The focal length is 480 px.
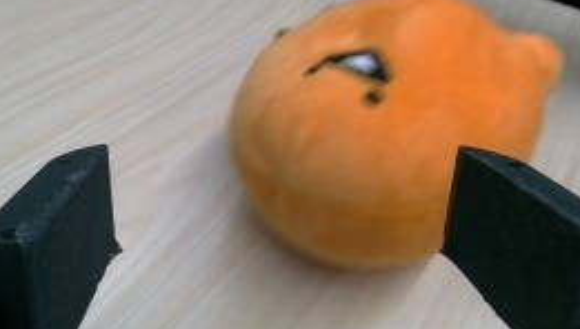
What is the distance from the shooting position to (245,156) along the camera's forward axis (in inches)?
7.68

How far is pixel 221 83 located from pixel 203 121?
0.138ft

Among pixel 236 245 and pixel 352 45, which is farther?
pixel 236 245

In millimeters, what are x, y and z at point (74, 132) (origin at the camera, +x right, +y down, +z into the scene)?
(-125, -19, 268)

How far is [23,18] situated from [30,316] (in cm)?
34.6

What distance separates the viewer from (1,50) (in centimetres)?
31.0

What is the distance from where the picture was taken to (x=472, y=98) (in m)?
0.182

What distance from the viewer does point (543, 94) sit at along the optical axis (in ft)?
0.694

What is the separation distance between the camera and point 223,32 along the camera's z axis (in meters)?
0.368

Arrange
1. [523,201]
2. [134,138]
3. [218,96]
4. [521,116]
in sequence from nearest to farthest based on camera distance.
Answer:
1. [523,201]
2. [521,116]
3. [134,138]
4. [218,96]

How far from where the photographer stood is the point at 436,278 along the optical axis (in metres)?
0.242

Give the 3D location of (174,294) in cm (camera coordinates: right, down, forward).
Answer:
(-5.1, 5.7, 21.1)

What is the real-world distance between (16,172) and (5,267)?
0.680ft

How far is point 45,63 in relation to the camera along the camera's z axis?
307 mm

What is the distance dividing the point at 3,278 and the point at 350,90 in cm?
13.4

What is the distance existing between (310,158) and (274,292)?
0.251 feet

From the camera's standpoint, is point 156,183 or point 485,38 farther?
point 156,183

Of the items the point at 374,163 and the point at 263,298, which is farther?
the point at 263,298

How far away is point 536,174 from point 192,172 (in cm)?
19.8

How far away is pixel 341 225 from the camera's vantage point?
0.183 m

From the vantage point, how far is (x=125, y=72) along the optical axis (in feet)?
1.028

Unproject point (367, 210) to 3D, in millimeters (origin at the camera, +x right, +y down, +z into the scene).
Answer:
(27, 16, 177)

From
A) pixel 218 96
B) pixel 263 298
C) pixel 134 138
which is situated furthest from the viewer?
pixel 218 96
